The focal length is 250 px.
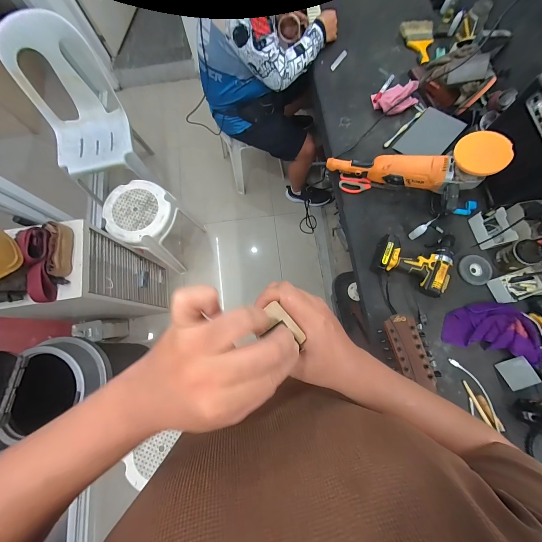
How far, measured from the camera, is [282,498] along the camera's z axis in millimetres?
192

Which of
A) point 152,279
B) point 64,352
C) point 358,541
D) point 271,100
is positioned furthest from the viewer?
point 152,279

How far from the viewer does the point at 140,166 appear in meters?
1.368

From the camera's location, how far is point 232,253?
165.8 cm

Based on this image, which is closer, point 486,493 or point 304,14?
point 486,493

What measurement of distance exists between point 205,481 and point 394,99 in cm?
111.7

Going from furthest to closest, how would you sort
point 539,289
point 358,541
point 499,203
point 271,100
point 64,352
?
point 271,100, point 64,352, point 499,203, point 539,289, point 358,541

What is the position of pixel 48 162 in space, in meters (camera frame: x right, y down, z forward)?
(-1.210, -0.592, 1.391)

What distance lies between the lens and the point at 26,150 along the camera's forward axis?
130.5 centimetres

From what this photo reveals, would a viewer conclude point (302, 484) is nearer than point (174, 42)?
Yes

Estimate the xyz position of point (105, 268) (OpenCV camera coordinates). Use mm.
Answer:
(-644, -11, 986)

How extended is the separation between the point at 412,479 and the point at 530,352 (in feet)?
2.424

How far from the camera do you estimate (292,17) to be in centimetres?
102.2

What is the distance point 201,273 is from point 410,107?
1.372m

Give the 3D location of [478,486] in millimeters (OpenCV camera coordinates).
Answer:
(160, 166, 190)

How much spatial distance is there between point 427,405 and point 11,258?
3.455ft

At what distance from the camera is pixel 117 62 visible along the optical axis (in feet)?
6.020

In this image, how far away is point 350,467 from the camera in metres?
0.204

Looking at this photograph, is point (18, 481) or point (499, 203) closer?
point (18, 481)

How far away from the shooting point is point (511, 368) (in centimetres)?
65.4

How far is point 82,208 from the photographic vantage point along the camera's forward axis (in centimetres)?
156.5

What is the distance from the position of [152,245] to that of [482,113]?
1.388m

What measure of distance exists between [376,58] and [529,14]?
0.438 metres
